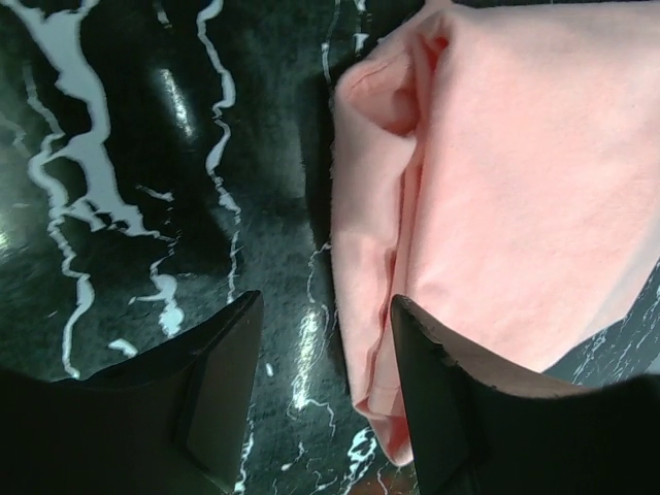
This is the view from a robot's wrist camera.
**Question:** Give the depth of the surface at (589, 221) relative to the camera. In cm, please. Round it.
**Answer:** about 20 cm

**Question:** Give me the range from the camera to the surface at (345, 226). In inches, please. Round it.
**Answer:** about 6 in

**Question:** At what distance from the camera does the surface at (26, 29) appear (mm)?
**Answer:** about 92 mm

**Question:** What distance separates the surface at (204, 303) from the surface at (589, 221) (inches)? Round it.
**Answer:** about 7 in

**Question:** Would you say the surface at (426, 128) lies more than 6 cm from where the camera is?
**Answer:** yes

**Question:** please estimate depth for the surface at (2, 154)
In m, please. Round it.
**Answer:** about 0.10 m

